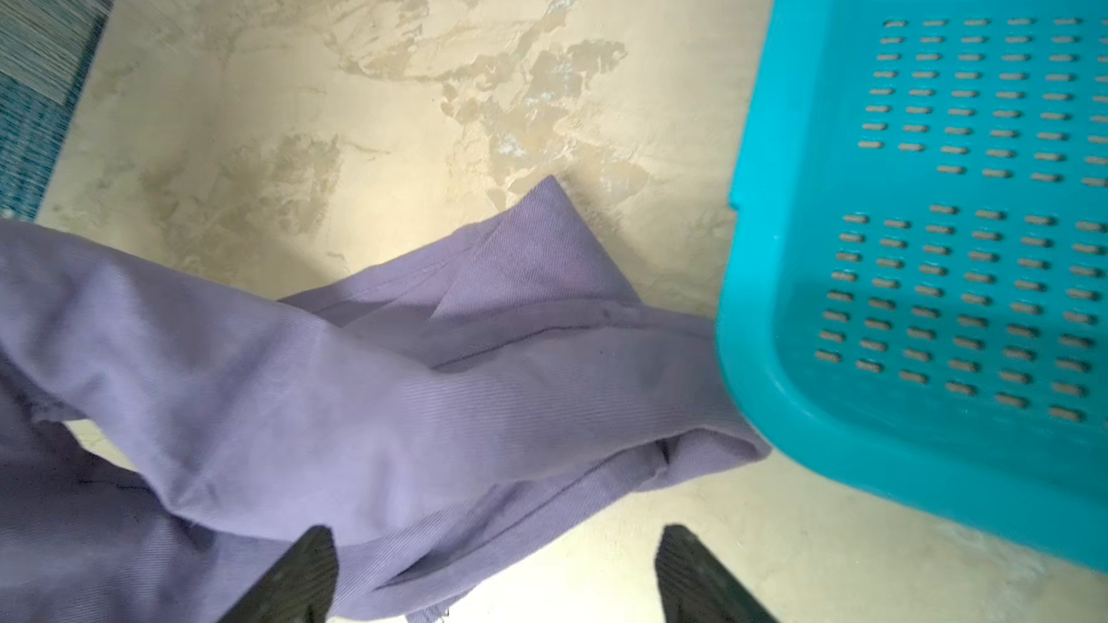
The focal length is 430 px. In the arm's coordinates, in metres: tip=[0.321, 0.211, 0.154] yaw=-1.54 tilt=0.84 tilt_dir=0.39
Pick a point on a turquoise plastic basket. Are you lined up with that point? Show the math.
Turquoise plastic basket: at (913, 335)
Where the gripper would land if it went straight down: (581, 511)
Error right in the image ~ 0.142 m
Error up in the image ~ 0.070 m
Image right, in the arm's axes = (cos(yaw), sin(yaw)) = (cos(-1.54), sin(-1.54)) = (0.031, -1.000)
Image up, in the arm's axes = (-sin(yaw), cos(yaw)) = (1.000, 0.031)
Move = error right * image right + error up * image up = 0.142 * (0.031, -1.000) + 0.070 * (1.000, 0.031) = (0.074, -0.140) m
New position = tip + move = (0.321, 0.211) + (0.074, -0.140) = (0.395, 0.071) m
Length of the move = sqrt(0.074**2 + (-0.140)**2) = 0.158 m
Lined up (within 0.02 m)? 0.158 >= 0.02, so no
